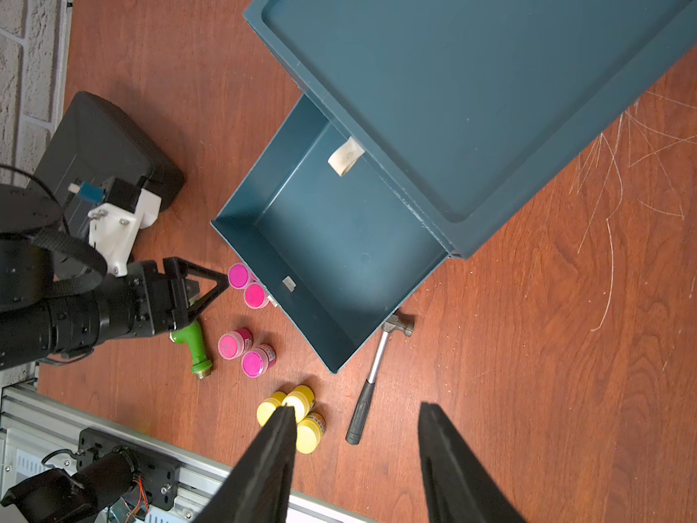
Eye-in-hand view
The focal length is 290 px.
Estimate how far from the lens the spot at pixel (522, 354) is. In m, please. 0.329 metres
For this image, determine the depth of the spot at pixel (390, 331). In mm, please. 360 millimetres
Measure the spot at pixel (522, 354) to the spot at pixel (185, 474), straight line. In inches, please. 20.1 inches
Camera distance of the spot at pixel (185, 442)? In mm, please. 467 millimetres
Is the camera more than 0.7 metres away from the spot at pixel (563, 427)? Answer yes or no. no
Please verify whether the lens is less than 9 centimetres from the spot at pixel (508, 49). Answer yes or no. no
